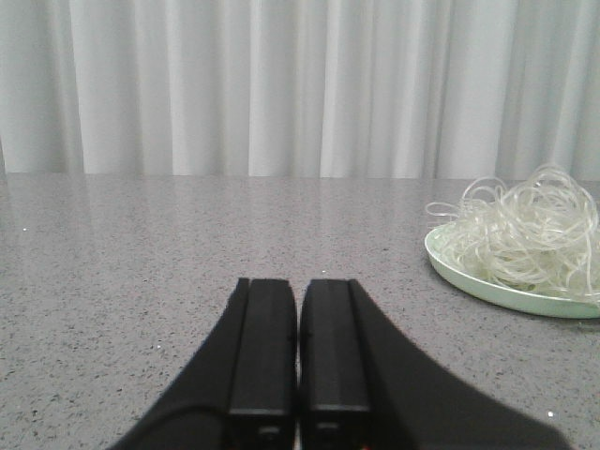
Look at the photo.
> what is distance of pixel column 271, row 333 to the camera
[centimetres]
Somewhere near 9cm.
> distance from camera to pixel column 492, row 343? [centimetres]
The camera is 32cm from pixel column 492, row 343.
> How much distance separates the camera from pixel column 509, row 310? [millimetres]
359mm, roughly.
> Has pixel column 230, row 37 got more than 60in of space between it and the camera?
No
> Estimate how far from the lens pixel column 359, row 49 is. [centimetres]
It's 76cm away.
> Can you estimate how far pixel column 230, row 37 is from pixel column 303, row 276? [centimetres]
Approximately 50cm.
